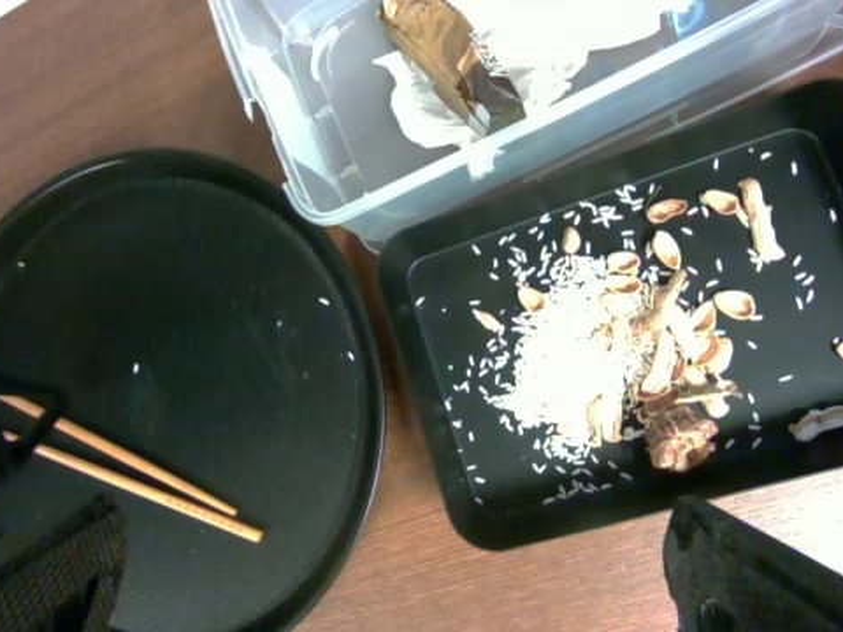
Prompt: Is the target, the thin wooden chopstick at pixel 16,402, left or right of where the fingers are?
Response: left

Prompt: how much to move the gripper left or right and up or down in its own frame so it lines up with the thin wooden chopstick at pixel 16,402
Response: left 0.290 meters and down 0.170 meters

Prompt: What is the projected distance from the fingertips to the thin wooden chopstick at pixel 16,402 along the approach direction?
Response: approx. 0.293 meters

